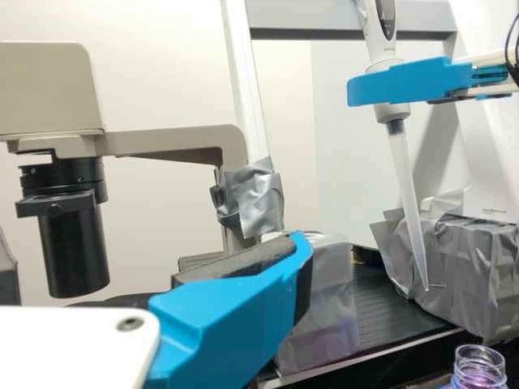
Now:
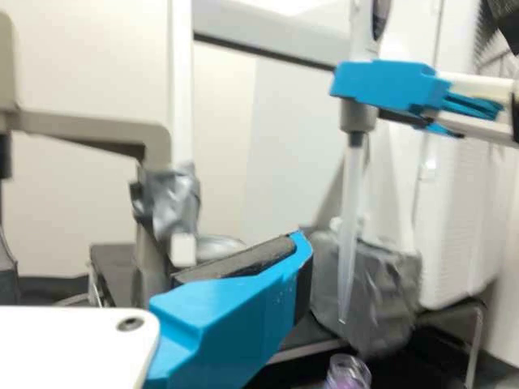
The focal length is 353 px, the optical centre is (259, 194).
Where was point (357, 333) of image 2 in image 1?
[476, 319]
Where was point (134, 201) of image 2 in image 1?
[218, 205]
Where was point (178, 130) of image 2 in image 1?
[249, 127]
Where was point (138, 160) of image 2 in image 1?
[216, 165]
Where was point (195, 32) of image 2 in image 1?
[251, 27]
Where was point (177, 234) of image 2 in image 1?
[265, 234]
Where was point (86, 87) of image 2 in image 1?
[152, 111]
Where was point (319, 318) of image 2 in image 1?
[425, 306]
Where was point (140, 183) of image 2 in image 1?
[220, 186]
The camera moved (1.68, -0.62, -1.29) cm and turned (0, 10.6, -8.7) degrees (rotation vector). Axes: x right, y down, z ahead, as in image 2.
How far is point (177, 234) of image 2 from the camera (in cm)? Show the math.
Same point in image 1: (265, 234)
Lens distortion: small
Without the rotation = (265, 234) rotated by (0, -10.6, 8.7) degrees = (193, 230)
Parallax in x = 193 - 177 = 16 px
Pixels from centre = 193 - 259 = -66 px
Depth = (focal length × move right - pixels from centre × move ahead) / parallax = (353 × 1.68 - (-66) × (-1.29)) / 16 = (593.04 - 85.14) / 16 = 507.9 / 16 = 31.7 cm
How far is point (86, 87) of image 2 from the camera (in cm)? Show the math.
Same point in image 1: (152, 111)
Lens distortion: small
Without the rotation = (152, 111) rotated by (0, -10.6, 8.7) degrees = (91, 83)
Parallax in x = 91 - 86 = 5 px, too small to triangulate
Estimated depth ≈ 93.9 cm
